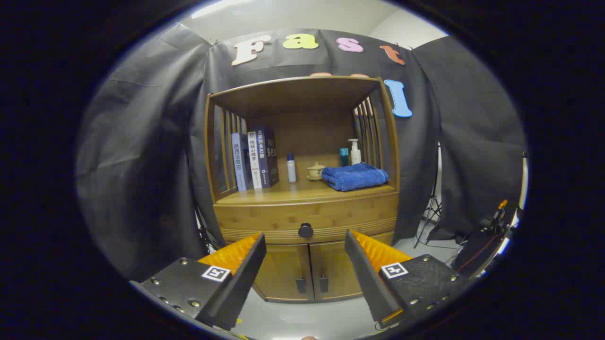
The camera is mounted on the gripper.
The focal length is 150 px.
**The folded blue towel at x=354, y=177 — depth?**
Roughly 0.426 meters from the viewpoint.

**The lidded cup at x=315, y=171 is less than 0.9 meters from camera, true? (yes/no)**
Yes

